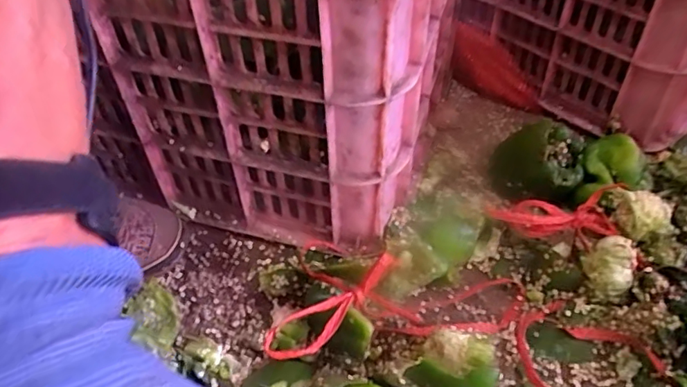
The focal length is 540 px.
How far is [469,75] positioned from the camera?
2.176ft

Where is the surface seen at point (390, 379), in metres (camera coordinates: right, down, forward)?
(0.032, 0.126, 0.363)

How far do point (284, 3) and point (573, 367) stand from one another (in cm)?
33.3

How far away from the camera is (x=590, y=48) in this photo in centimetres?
53.2

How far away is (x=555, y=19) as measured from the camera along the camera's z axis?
0.544 meters

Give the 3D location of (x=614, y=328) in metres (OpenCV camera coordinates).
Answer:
(0.206, 0.102, 0.408)

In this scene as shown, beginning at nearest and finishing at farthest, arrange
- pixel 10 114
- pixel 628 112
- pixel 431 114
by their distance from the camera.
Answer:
pixel 10 114 → pixel 628 112 → pixel 431 114

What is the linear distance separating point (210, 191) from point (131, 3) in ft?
0.598

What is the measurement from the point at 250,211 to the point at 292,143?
108 millimetres

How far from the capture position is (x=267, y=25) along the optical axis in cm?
33.7

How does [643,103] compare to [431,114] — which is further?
[431,114]

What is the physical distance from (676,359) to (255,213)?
1.154ft

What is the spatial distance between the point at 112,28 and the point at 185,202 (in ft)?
0.611

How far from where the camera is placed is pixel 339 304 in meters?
0.380

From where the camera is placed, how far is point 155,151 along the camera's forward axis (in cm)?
45.8

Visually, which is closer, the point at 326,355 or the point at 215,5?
the point at 215,5

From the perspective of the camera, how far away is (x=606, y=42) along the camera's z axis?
52.1 cm

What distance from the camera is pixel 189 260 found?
0.489 metres

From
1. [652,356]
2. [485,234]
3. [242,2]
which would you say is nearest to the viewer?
[242,2]

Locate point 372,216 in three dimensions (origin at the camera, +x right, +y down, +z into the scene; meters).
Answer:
(0.024, 0.019, 0.450)

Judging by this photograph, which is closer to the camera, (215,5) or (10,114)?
(10,114)

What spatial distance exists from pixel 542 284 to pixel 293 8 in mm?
299

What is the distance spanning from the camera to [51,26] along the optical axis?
0.227m
